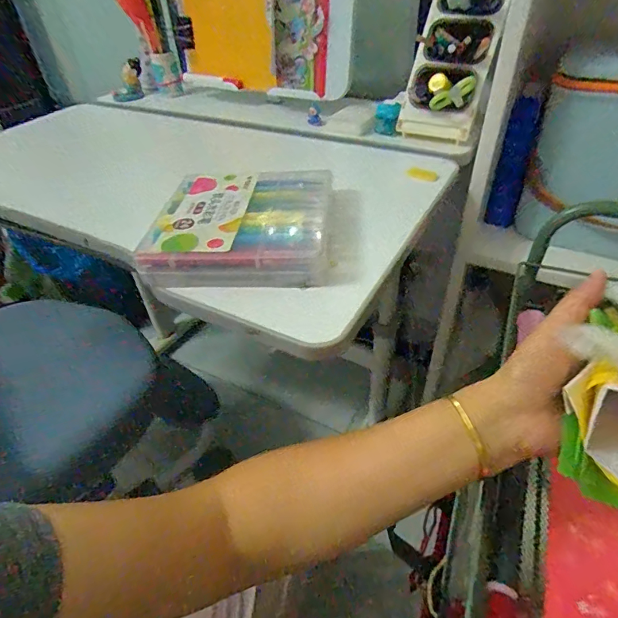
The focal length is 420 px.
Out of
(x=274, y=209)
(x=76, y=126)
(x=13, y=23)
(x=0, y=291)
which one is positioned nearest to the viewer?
(x=274, y=209)

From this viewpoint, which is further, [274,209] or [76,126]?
[76,126]

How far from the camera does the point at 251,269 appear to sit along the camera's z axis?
0.382 metres

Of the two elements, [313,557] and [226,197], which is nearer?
[313,557]

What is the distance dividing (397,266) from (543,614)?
0.464m

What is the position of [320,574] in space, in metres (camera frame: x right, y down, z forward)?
(0.015, 0.338, 0.533)

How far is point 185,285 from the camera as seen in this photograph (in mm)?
395

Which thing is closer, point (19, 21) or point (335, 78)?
point (335, 78)

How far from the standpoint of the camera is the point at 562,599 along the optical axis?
11.86 inches

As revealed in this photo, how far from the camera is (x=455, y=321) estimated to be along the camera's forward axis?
2.388 ft

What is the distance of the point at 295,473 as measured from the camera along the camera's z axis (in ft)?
0.999

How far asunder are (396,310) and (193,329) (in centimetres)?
68.4

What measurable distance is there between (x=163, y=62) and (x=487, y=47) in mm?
613

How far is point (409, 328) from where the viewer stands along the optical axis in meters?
0.743

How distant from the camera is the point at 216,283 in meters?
0.393

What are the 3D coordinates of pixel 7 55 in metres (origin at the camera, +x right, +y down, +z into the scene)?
(-0.752, -0.632, 1.046)

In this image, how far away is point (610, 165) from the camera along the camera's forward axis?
50.9 centimetres

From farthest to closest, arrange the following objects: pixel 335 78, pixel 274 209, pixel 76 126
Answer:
1. pixel 76 126
2. pixel 335 78
3. pixel 274 209

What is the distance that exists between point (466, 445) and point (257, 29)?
0.885 m

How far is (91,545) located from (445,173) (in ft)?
1.745

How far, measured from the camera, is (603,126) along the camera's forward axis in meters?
0.489

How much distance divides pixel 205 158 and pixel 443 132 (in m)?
0.463

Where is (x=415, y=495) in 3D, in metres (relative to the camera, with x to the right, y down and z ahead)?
(0.074, 0.130, 0.291)
